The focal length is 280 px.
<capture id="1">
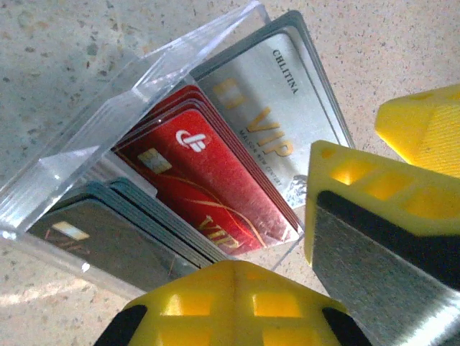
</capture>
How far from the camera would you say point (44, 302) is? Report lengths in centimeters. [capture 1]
12.8
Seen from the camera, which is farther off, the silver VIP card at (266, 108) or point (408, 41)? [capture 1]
point (408, 41)
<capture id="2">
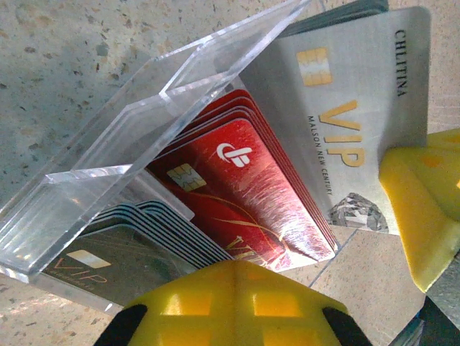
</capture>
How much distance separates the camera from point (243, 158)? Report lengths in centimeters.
8.0
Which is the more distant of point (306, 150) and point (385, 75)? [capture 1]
point (385, 75)
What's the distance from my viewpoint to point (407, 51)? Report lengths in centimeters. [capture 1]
29.3
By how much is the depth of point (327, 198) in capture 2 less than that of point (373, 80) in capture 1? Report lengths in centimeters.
14.5
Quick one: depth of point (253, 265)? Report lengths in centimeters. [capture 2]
8.5
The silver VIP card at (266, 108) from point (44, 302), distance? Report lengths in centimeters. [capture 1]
13.2
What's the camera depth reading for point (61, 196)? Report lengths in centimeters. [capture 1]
8.0
